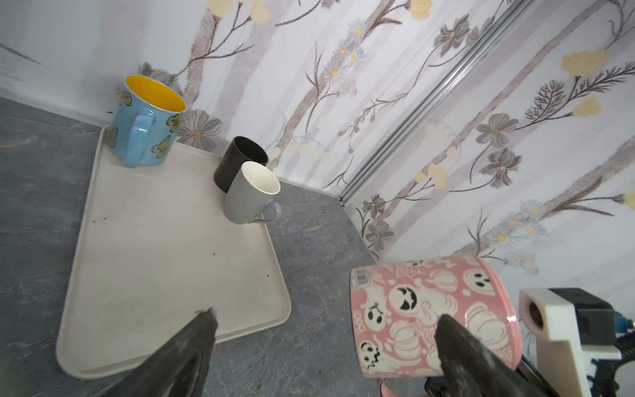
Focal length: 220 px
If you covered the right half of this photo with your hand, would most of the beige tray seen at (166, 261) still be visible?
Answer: yes
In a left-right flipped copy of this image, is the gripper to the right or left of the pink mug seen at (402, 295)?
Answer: right
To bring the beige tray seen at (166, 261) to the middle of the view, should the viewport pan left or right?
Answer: left
